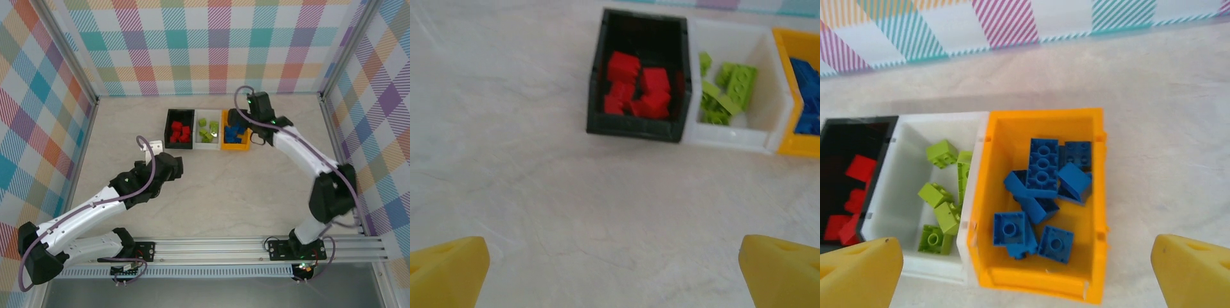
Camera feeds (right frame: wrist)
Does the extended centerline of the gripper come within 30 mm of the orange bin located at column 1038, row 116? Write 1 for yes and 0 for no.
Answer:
1
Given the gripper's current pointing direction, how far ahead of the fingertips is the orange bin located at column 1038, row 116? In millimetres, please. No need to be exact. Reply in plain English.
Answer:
The forward distance from the fingertips along the gripper's pointing direction to the orange bin located at column 1038, row 116 is 185 mm.
